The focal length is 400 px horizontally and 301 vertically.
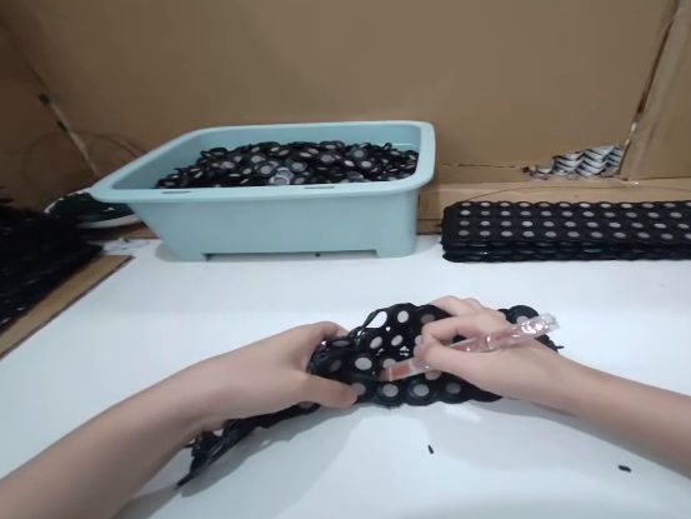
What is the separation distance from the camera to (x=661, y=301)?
0.302 meters

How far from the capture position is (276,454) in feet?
0.842

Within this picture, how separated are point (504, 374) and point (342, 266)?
0.829ft

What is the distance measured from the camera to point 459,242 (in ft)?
1.325

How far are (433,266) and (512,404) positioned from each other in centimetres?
20.1

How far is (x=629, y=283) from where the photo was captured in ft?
1.079

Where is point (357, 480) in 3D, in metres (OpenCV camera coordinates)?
(0.008, 0.169, 0.229)

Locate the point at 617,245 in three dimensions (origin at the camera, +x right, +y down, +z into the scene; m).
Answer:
(0.275, -0.019, 0.357)

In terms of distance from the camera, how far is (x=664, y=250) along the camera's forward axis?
347mm

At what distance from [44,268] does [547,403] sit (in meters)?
0.500

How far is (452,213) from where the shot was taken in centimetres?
44.7

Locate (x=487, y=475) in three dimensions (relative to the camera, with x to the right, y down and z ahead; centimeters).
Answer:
(8.1, 16.4, 21.3)

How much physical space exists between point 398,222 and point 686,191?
0.406 metres

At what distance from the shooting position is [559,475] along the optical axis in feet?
0.666

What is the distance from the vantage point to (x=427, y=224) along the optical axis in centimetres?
48.8

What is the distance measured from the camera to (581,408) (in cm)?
19.7

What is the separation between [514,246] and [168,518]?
37.0cm

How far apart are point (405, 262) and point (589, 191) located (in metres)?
0.304
